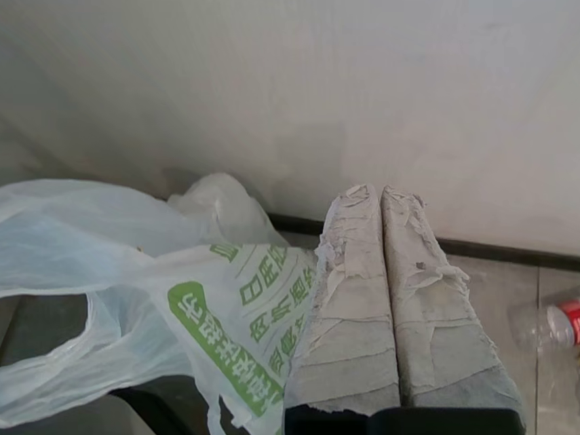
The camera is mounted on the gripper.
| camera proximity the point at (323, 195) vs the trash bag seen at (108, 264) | the trash bag seen at (108, 264) |
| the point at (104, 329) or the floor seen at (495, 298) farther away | the floor seen at (495, 298) |
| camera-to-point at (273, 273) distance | 18.0 inches |
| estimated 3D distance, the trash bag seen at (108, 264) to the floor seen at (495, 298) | 21.9 inches |
